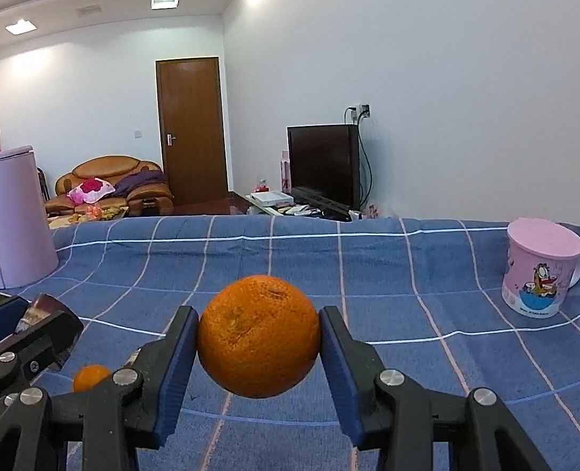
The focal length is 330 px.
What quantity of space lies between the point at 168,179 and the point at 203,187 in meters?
0.508

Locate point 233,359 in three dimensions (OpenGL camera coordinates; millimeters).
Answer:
(-18, -40, -99)

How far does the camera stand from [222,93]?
13.743ft

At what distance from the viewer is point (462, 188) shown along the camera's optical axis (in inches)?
45.90

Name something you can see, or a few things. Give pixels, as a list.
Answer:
- pink cartoon cup [541,268]

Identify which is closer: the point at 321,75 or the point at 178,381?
the point at 178,381

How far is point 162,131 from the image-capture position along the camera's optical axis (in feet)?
13.003

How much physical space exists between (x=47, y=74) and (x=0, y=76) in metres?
0.789

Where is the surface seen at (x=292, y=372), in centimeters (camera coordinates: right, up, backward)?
(0.1, -4.5, -10.1)

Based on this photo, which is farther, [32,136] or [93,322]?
[32,136]

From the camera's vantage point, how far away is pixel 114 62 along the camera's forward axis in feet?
11.252

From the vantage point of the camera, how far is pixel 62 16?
260.5 centimetres

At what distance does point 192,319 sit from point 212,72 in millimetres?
4669

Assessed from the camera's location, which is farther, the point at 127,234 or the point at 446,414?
the point at 127,234

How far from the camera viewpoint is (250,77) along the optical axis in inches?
125.59

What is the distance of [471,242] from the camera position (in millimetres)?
383

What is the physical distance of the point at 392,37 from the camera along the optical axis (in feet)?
4.257

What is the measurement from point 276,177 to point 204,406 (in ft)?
9.422
